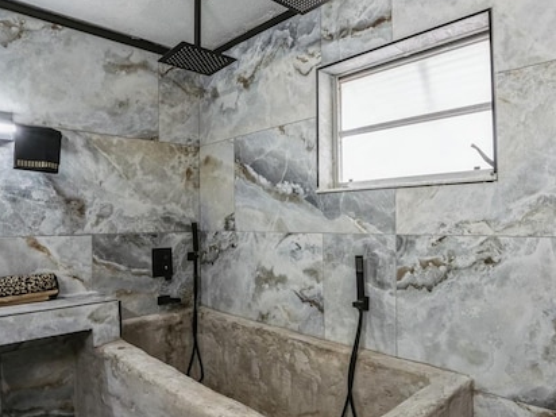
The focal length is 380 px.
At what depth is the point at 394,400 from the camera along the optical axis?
66.5 inches

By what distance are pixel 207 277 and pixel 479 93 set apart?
2.24 meters

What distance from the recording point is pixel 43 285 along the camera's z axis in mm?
2410

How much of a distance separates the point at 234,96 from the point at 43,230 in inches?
57.6

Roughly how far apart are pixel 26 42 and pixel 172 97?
2.86ft

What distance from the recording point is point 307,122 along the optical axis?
7.37 feet

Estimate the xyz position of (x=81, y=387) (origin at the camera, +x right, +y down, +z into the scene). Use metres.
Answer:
(-1.16, 1.08, 2.46)

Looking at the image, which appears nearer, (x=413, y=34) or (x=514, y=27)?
(x=514, y=27)

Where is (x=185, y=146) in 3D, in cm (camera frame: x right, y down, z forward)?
(-69, -48, 310)

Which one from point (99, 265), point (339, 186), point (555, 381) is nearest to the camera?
point (555, 381)

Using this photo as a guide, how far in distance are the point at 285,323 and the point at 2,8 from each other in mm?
2438

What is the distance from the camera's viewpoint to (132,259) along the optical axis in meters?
2.83

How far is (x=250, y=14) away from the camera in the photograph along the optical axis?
8.08ft

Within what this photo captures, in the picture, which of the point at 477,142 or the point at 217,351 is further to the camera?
the point at 217,351

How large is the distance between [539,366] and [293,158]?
1615mm

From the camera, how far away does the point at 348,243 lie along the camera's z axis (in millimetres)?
1983

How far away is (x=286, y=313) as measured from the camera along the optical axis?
2329mm

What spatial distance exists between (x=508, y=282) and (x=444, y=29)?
3.73 feet

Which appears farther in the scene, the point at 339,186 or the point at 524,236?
the point at 339,186

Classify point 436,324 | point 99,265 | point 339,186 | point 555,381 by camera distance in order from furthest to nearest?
point 99,265 > point 339,186 > point 436,324 > point 555,381

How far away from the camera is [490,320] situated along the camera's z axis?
4.70 feet

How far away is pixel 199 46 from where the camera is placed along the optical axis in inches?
88.5

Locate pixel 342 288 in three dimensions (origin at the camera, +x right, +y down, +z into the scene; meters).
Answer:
(0.35, 0.43, 2.01)
